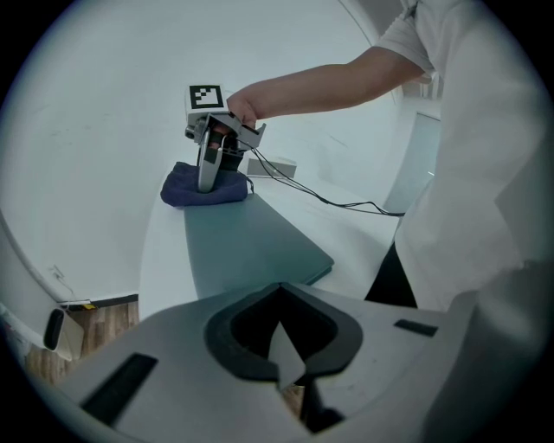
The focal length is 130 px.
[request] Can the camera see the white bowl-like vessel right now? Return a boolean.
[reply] false
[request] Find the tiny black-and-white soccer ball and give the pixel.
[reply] no tiny black-and-white soccer ball in this image
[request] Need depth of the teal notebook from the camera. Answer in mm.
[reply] 150
